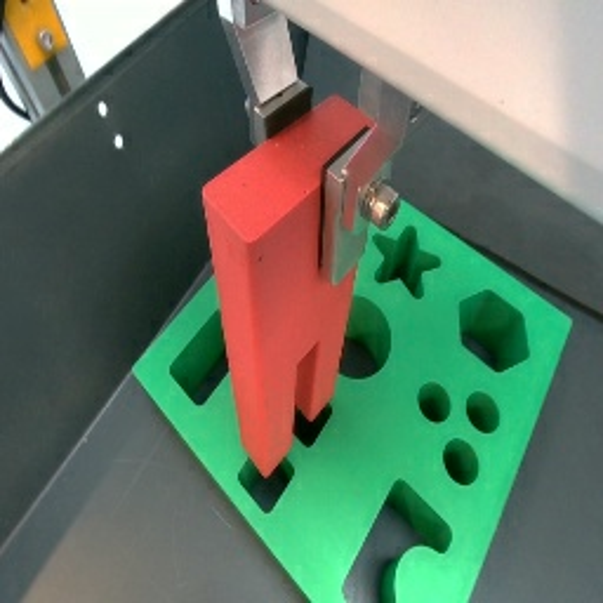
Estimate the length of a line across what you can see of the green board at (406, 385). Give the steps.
Actual span: about 24.0 cm
Opposite edges: (245, 515), (526, 290)
Span in the image = sqrt((526 - 245)^2 + (515 - 290)^2) = 360 px
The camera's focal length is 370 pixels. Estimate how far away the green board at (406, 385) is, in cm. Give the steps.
Distance = focal length * actual span / span in the image = 370 * 24.0 / 360 = 24.7 cm
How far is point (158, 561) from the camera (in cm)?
25.1
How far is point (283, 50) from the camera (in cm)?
12.4
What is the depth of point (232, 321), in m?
0.144
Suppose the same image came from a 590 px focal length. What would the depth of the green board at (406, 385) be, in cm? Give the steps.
Distance = focal length * actual span / span in the image = 590 * 24.0 / 360 = 39.3 cm
